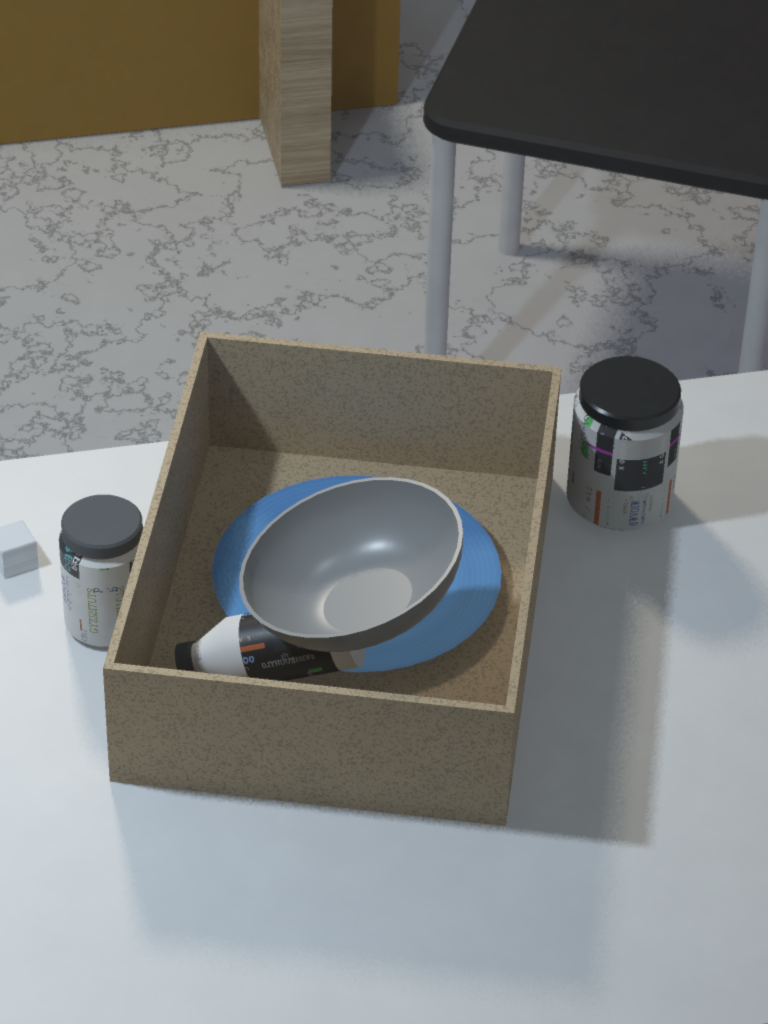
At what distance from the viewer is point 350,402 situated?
2424mm

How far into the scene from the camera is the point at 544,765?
2208 millimetres

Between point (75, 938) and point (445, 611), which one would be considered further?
point (445, 611)

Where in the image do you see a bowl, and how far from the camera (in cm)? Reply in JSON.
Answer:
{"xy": [353, 564], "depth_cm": 223.2}

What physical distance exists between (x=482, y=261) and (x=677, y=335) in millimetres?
289

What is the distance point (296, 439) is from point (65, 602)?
11.17 inches

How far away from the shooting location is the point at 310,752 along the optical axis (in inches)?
84.10

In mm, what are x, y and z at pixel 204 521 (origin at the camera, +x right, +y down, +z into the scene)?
(-149, 8, 2403)

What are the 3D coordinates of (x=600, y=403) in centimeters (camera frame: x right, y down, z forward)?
(17.5, -8.7, 234.0)

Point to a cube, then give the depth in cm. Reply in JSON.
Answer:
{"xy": [17, 549], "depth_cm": 233.6}

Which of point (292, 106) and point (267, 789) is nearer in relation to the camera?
point (267, 789)

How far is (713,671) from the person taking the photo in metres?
2.288

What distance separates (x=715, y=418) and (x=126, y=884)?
0.720 m

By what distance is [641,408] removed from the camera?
2.337m

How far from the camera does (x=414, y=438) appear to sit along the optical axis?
8.007 feet

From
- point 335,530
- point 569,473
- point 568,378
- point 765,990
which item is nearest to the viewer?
point 765,990

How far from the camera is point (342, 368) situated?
7.877ft

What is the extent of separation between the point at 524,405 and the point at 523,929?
1.640 feet

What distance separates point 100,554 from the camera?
222.4 centimetres
